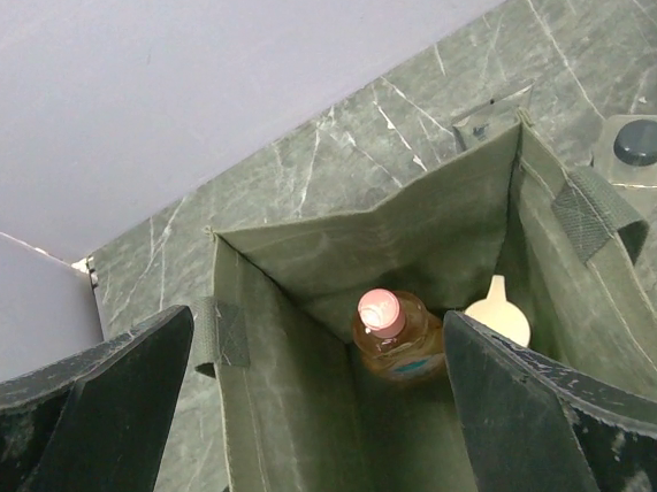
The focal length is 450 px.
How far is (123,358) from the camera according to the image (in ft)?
0.350

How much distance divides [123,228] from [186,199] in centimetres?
11.3

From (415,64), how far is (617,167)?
390 mm

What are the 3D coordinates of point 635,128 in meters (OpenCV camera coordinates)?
(0.239, -0.092, 0.354)

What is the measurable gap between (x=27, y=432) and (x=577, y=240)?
0.825 feet

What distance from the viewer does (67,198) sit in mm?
618

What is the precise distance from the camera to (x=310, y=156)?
2.183 feet

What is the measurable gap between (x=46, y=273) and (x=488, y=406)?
2.314ft

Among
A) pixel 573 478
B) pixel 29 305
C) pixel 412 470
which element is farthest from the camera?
pixel 29 305

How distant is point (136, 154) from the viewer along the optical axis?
24.18 inches

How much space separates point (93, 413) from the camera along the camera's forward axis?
9.4 centimetres

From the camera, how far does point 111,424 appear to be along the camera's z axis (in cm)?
10.0

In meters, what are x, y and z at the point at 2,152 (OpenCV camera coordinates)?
(-0.386, -0.111, 0.526)

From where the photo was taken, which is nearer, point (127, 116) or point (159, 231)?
point (127, 116)

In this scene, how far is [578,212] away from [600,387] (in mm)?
176

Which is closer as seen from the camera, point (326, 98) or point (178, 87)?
point (178, 87)

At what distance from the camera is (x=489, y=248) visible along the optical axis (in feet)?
1.256

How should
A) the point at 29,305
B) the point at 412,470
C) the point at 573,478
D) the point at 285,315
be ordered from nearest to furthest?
the point at 573,478 < the point at 285,315 < the point at 412,470 < the point at 29,305

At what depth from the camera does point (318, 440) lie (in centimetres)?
30.7

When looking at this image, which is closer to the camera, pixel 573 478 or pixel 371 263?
pixel 573 478

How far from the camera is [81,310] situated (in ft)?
2.210

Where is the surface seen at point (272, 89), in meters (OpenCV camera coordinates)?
(-0.078, -0.217, 0.627)

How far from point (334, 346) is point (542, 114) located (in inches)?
15.81
